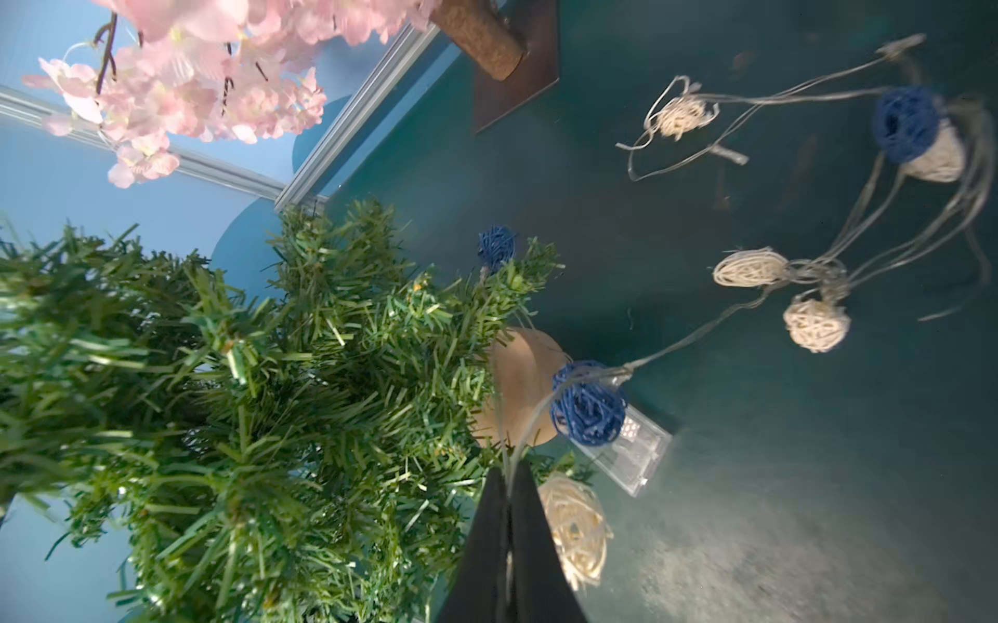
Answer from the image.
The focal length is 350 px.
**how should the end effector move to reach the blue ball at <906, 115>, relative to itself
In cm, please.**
right by 22.5 cm, up by 8.4 cm and forward by 15.9 cm

